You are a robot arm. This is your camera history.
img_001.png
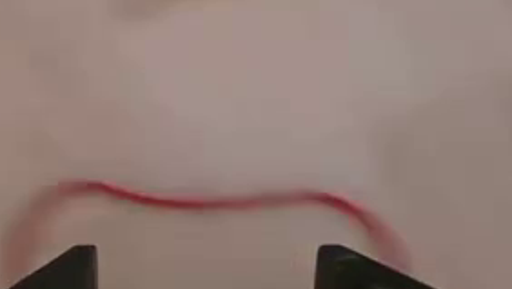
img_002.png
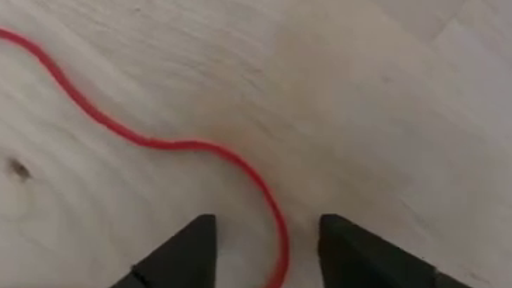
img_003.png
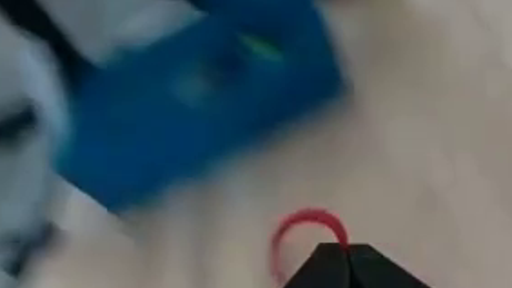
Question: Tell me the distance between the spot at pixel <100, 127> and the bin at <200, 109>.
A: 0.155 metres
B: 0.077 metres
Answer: A

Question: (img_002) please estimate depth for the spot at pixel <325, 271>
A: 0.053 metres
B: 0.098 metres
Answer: B

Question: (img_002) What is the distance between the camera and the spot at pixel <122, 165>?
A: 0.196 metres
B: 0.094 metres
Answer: B

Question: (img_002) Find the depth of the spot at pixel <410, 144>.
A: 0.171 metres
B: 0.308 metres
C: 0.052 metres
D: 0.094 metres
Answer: D

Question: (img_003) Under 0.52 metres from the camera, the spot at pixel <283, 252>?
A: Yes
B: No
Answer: A

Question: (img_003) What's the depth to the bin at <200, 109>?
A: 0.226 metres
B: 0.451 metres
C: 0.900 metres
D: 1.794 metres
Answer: B

